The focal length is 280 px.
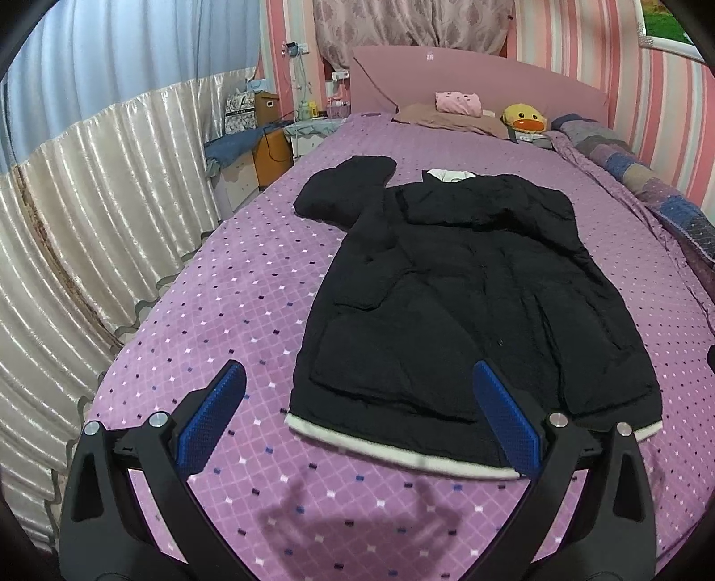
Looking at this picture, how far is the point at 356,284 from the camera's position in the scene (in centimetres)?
39.1

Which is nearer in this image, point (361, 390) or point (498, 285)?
point (361, 390)

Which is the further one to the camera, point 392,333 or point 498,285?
point 498,285

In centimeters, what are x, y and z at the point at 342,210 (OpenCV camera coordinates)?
(-2.7, -17.1, 60.6)

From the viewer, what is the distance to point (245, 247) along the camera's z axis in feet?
1.976

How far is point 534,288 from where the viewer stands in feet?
1.323

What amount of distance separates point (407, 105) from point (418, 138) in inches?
30.75

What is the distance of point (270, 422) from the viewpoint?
321 millimetres

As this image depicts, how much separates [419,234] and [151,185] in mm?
1389

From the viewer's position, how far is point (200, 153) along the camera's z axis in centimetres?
139.1

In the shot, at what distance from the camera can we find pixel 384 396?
0.285 metres

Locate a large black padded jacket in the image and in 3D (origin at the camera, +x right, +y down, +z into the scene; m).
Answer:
[473, 285], at (0.196, -0.002, 0.428)

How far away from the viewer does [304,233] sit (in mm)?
626

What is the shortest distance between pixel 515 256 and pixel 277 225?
545 millimetres

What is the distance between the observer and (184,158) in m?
1.288

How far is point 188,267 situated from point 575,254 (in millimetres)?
893

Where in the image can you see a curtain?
(89, 187)

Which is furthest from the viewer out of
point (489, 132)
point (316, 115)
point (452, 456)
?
point (316, 115)

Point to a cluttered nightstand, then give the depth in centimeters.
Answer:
[263,151], 188.5 centimeters

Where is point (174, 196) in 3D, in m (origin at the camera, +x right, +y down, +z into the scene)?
(-1.027, -0.513, 1.287)

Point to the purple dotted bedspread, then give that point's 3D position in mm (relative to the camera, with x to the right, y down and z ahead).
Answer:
[233,303], at (-221, 31, 476)
